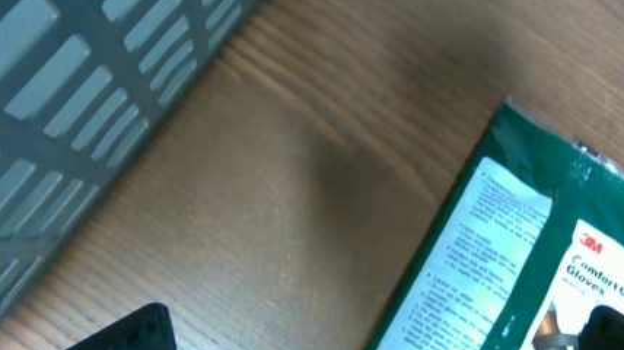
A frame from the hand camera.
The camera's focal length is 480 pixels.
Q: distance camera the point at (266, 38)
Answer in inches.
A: 11.7 in
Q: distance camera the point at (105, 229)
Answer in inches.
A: 10.7 in
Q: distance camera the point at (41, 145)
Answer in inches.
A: 6.2 in
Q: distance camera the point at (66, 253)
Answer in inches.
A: 10.6 in
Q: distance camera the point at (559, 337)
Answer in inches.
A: 9.9 in
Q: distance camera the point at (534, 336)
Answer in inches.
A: 9.9 in
